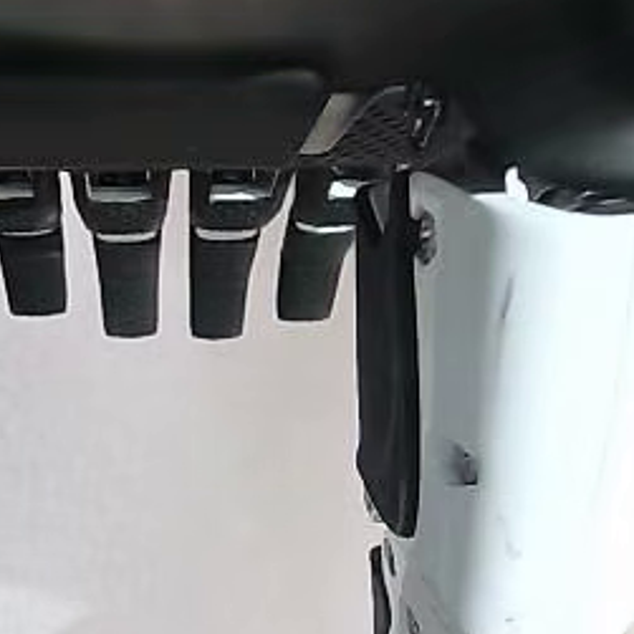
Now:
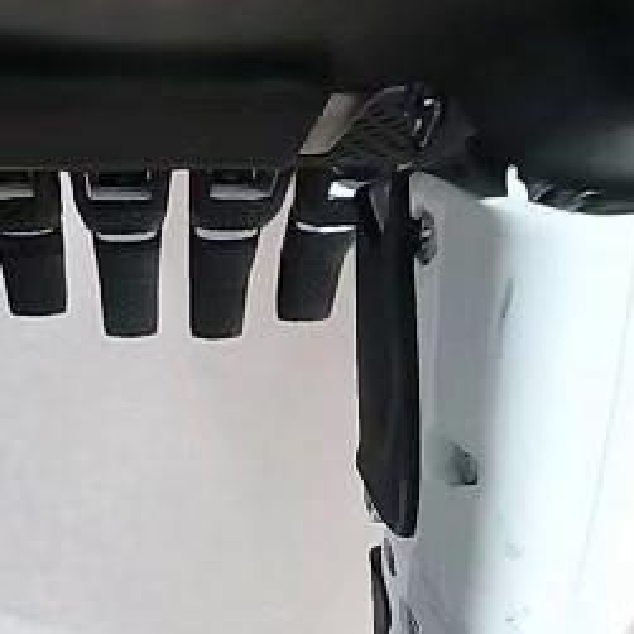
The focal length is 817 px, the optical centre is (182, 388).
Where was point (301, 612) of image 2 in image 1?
[295, 583]
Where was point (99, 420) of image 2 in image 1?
[86, 377]
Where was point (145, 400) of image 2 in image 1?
[135, 358]
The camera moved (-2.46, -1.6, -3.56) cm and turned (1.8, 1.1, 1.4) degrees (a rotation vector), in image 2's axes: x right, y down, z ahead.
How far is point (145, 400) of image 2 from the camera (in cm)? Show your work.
In image 1: (135, 358)
Lens distortion: small
Corrected for the turn = (135, 358) rotated by (-1.8, -1.1, -1.4) degrees = (119, 385)
Parallax in x = 119 - 145 = -26 px
Pixels from centre = 119 - 182 = -63 px
Depth = (focal length · move right - pixels from centre · move ahead) / parallax = (817 · (-2.46) - (-63) · (-3.56)) / (-26) = (-2009.82 - 224.28) / (-26) = -2234.1 / (-26) = 85.9 cm
